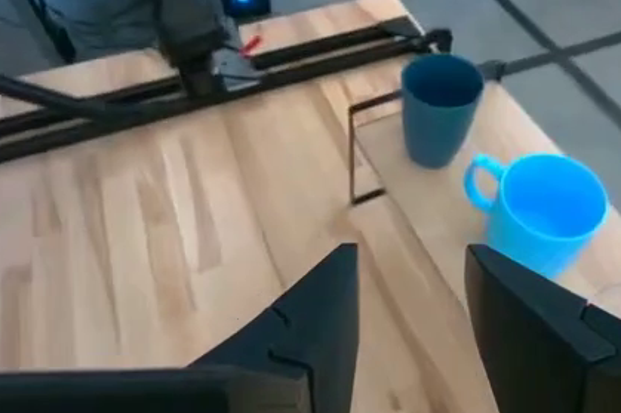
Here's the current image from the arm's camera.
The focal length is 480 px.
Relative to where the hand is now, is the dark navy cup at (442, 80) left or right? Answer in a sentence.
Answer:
For alignment with the dark navy cup at (442, 80), the direction of travel is right.
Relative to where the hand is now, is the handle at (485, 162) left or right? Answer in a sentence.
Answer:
For alignment with the handle at (485, 162), the direction of travel is right.
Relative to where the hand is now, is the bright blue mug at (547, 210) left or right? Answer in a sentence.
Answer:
For alignment with the bright blue mug at (547, 210), the direction of travel is right.
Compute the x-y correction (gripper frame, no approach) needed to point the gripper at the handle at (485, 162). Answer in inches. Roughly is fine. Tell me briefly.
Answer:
You'd move 3 inches right and 3 inches down.
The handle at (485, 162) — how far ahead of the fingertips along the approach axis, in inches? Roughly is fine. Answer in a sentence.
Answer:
The forward distance from the fingertips along the gripper's axis to the handle at (485, 162) is 12 inches.
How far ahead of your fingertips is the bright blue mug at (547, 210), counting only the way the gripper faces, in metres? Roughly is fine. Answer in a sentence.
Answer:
Along the tool axis, the bright blue mug at (547, 210) sits beyond the tool tip by 0.30 metres.
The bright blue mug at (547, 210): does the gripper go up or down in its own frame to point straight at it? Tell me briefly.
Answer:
Move the gripper down.
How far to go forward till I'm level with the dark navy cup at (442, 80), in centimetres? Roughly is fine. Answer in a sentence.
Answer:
In the pointing direction, the distance still to close between the jaws and the dark navy cup at (442, 80) is 40 centimetres.
